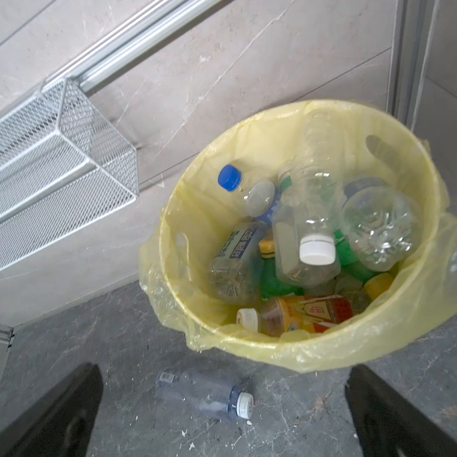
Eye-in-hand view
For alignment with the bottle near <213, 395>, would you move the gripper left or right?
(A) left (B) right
A
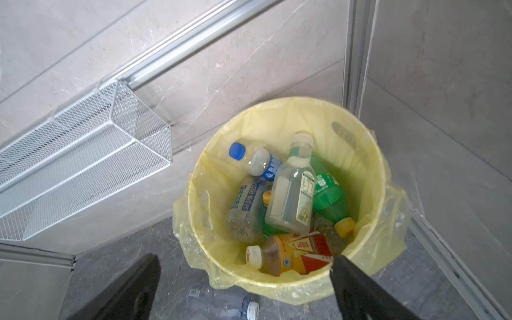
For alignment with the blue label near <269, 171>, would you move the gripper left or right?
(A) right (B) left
A
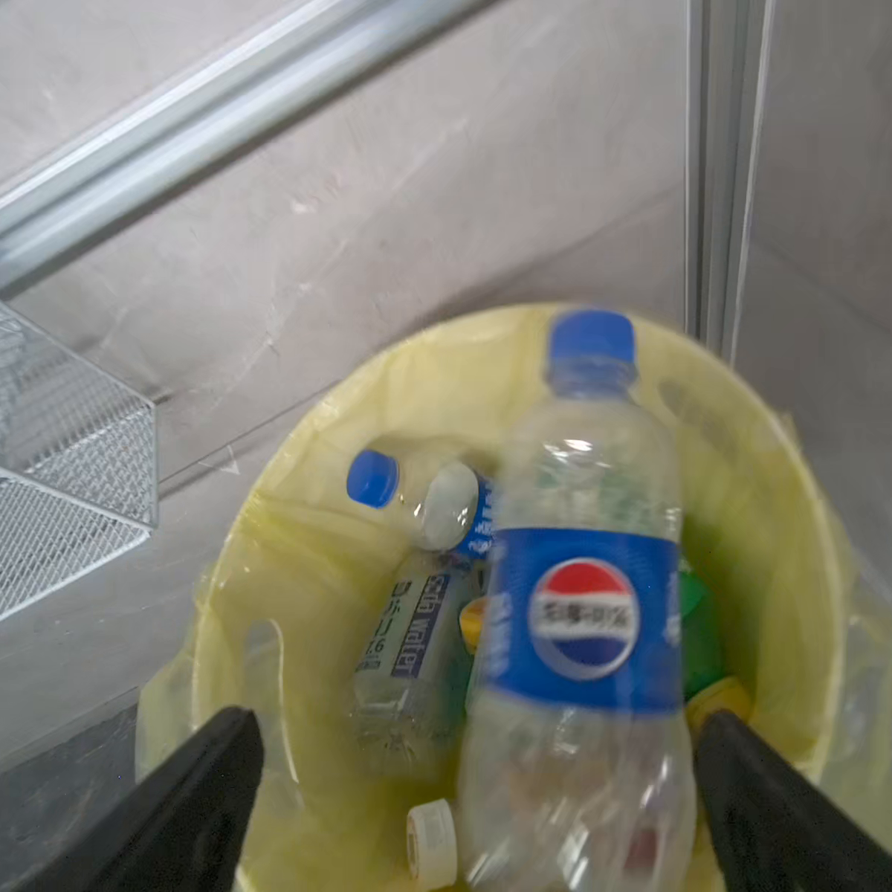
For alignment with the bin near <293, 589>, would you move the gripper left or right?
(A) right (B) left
B
